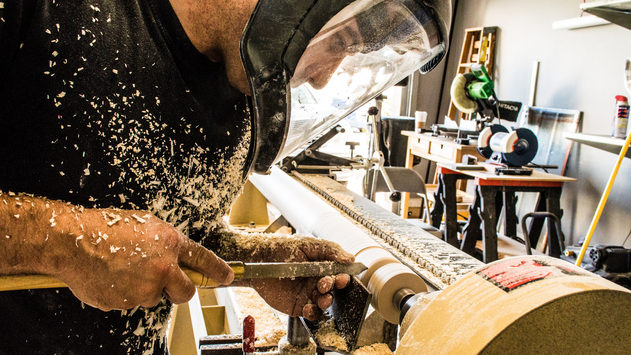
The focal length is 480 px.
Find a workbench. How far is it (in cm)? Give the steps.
Position in the image: (494, 205)
Endpoints: (431, 210), (559, 203)
Span in pixels = √((559 − 431)² + (210 − 203)²) = 128 px
Real span ≈ 71.8 cm
Depth = focal length × real span / span in pixels = 480 × 71.8 / 128 = 269.2 cm
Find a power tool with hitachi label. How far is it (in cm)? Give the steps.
Position in the image: (476, 104)
Endpoints: (452, 137), (493, 82)
Span in pixels = √((493 − 452)² + (137 − 82)²) = 69 px
Real span ≈ 45.7 cm
Depth = focal length × real span / span in pixels = 480 × 45.7 / 69 = 317.9 cm
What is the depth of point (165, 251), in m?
0.82
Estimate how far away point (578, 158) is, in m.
3.09
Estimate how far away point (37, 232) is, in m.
0.76
